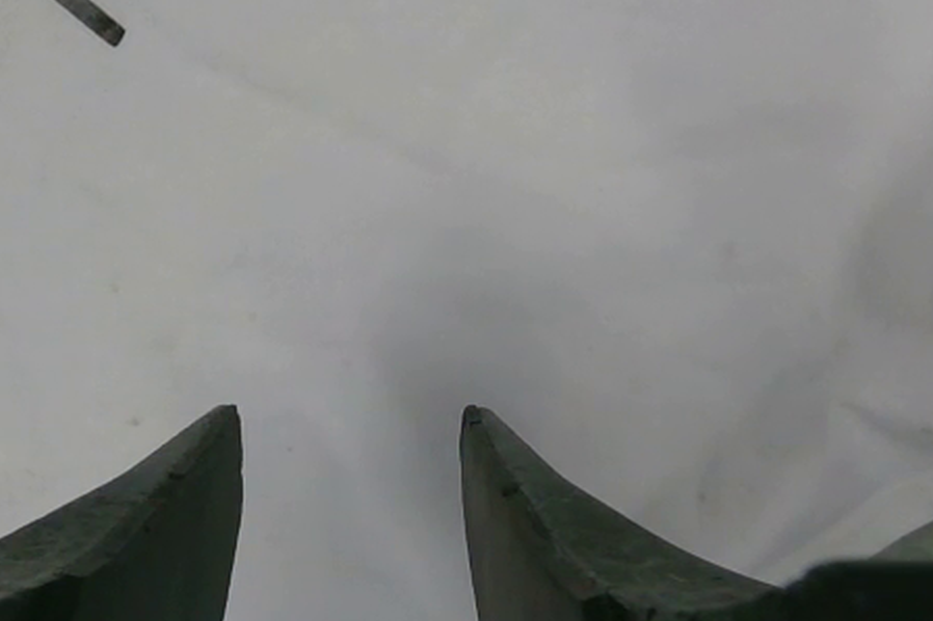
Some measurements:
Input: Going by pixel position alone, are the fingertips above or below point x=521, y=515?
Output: above
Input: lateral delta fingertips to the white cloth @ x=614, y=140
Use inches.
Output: right by 2.6 in
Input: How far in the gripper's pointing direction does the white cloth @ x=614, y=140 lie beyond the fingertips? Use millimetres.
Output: 90 mm
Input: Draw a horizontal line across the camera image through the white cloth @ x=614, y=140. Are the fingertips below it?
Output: yes
